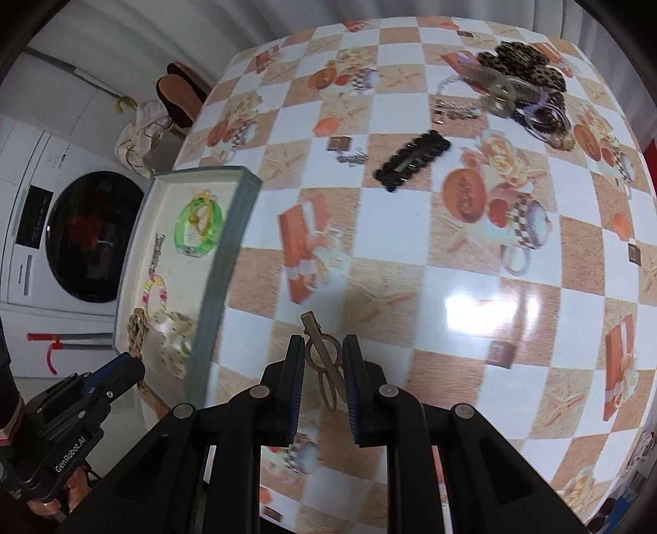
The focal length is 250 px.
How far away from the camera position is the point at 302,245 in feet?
0.780

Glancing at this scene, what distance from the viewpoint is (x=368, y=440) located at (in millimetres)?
63

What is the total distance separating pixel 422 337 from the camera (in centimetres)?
18.6

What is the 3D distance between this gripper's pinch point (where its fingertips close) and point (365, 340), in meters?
0.083

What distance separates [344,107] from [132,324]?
0.310 meters

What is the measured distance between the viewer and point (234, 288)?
0.262 meters

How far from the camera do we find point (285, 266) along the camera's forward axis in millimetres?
241

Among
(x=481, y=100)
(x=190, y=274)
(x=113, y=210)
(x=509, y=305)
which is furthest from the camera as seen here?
(x=113, y=210)

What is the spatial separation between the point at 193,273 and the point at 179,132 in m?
1.269

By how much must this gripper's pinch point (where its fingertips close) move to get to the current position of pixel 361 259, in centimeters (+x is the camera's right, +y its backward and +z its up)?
(3.3, -8.5, 5.5)

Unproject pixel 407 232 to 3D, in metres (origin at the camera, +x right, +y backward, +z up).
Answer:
(0.072, -0.202, 0.041)

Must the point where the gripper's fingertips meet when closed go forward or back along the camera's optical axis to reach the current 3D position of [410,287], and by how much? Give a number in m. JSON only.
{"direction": "forward", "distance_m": 0.066}

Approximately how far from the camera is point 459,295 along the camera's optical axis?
0.587ft

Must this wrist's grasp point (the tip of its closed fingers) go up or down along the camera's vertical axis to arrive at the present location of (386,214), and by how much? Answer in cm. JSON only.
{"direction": "up", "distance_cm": 9.4}

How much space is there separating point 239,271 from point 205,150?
22.3cm

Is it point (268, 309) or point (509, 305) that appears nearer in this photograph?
point (509, 305)

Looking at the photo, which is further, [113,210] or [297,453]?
[113,210]

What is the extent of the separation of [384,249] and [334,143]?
0.130 meters

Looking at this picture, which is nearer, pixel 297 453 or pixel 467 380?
pixel 467 380

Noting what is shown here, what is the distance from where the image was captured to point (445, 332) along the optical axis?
0.588 feet

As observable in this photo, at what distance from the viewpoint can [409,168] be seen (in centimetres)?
20.3

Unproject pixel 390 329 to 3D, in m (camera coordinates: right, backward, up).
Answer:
(0.056, -0.197, -0.040)

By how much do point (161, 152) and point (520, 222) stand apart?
1.439 m

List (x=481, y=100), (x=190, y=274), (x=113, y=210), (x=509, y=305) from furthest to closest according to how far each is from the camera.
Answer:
(x=113, y=210)
(x=190, y=274)
(x=481, y=100)
(x=509, y=305)

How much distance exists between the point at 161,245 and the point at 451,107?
1.368ft

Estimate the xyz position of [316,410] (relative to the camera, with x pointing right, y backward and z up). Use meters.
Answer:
(-0.005, -0.210, -0.119)

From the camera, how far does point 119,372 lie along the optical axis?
13.4 cm
